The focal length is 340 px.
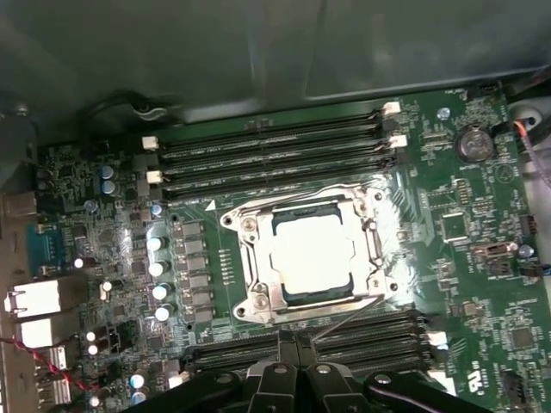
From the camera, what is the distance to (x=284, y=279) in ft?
0.66

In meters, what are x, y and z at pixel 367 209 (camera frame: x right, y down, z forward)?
(0.056, -0.001, 0.207)

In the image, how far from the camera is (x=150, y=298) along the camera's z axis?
0.20 m

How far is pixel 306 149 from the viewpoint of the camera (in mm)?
213

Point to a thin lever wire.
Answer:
[340, 323]

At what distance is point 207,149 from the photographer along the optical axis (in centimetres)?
21.1

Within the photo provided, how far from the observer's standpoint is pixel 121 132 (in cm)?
21.0

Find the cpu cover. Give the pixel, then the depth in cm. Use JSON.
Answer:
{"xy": [259, 259], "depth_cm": 20.3}

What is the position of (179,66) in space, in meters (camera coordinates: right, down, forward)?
(-0.044, -0.066, 0.155)

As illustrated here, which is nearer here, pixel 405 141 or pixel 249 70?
pixel 249 70

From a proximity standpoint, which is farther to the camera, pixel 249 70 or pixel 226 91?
pixel 226 91

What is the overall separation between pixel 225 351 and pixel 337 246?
91 mm

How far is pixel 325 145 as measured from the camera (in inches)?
8.38

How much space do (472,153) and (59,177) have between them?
25.7 cm

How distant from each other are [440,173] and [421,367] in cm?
11.8

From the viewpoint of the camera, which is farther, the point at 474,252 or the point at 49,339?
the point at 474,252

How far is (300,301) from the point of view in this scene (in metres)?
0.20

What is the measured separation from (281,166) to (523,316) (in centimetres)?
17.8

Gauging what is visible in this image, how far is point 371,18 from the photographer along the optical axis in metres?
0.14
